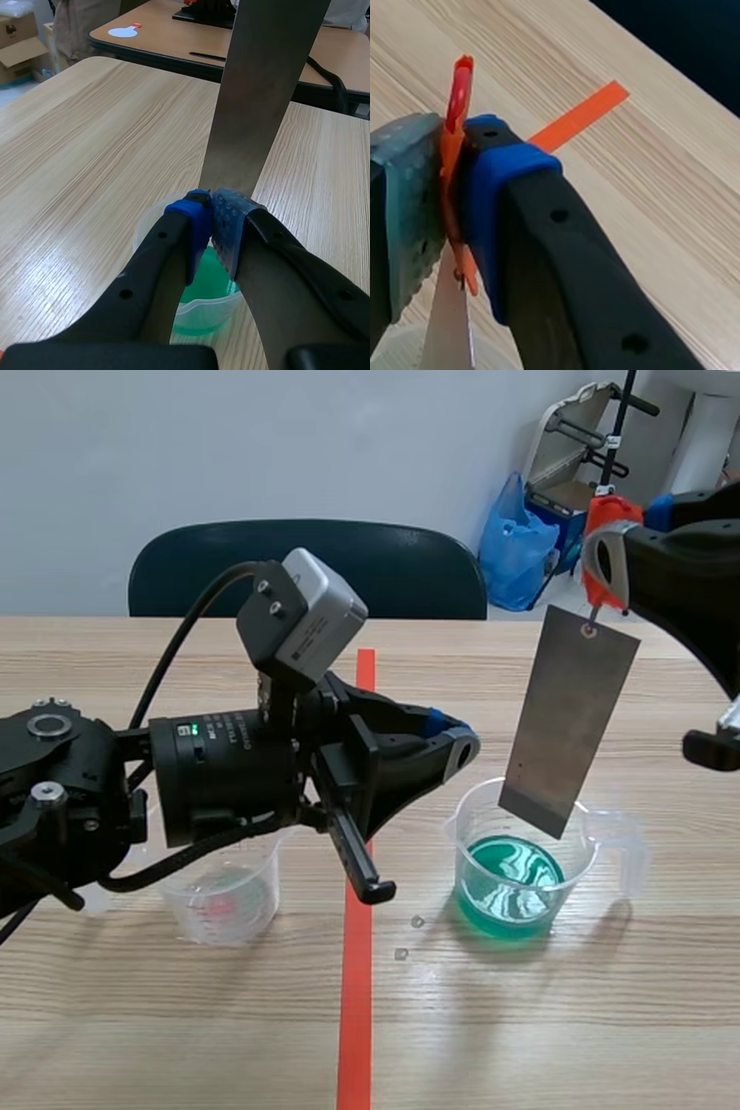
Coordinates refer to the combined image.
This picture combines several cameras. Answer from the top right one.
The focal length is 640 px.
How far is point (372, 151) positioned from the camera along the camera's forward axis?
0.345 ft

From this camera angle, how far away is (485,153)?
10.9 centimetres

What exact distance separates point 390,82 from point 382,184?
399 millimetres

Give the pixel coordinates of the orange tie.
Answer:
(459, 146)

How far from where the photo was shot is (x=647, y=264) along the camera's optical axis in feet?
1.480

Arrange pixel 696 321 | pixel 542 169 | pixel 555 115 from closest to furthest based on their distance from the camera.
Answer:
1. pixel 542 169
2. pixel 696 321
3. pixel 555 115

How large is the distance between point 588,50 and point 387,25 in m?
0.174

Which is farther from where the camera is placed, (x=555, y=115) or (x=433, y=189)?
(x=555, y=115)

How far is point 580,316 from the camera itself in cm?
7.1

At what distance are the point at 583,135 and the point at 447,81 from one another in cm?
11.4

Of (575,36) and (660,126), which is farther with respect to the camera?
(575,36)

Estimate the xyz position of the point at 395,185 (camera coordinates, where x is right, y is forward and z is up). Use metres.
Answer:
(-0.026, 0.105, 0.000)

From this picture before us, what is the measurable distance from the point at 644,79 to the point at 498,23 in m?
0.135

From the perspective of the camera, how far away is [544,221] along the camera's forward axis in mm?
89

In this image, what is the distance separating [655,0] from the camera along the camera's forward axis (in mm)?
600

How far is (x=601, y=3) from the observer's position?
621 mm

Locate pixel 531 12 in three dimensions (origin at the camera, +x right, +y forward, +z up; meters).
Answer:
(-0.022, 0.566, 0.155)

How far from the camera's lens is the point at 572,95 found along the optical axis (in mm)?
522
